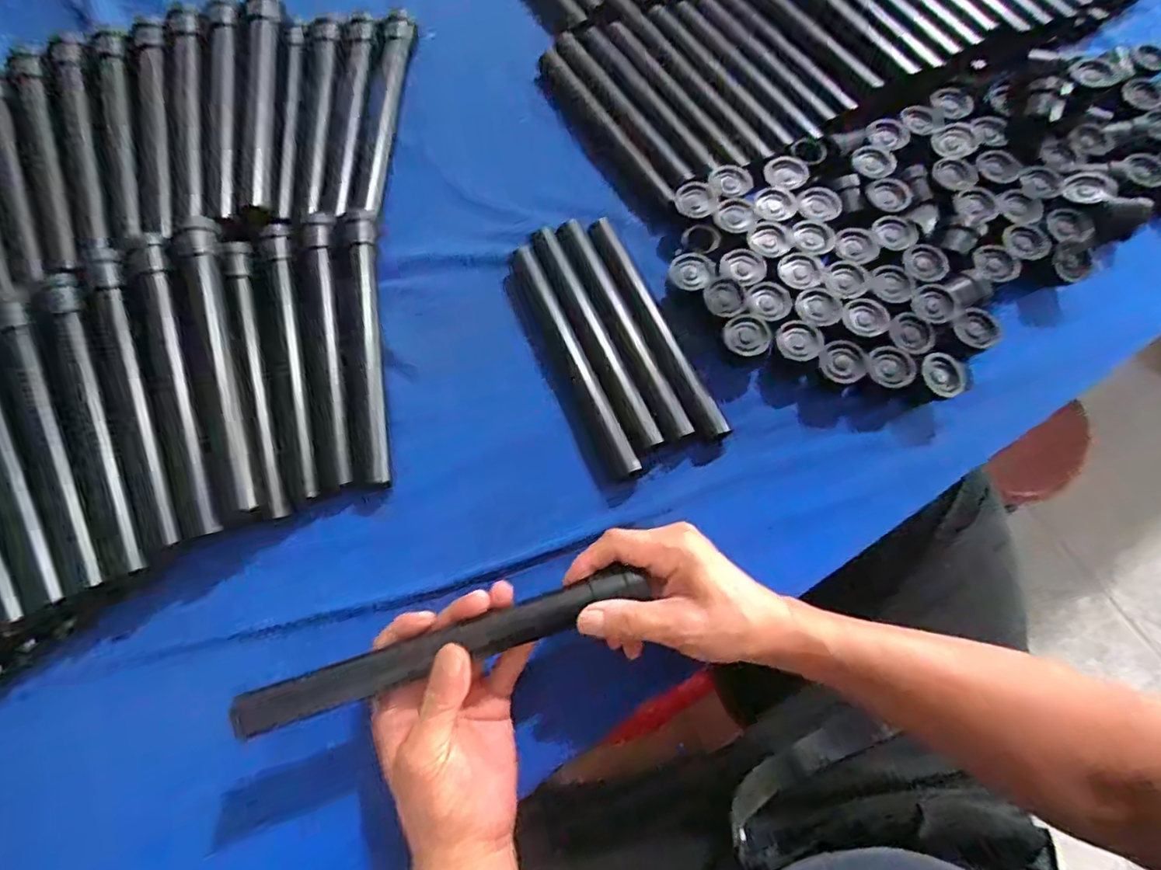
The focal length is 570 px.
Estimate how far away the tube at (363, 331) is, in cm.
47.0
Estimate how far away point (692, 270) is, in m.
0.47
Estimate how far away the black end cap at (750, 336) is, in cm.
44.8
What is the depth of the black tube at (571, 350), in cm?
46.8
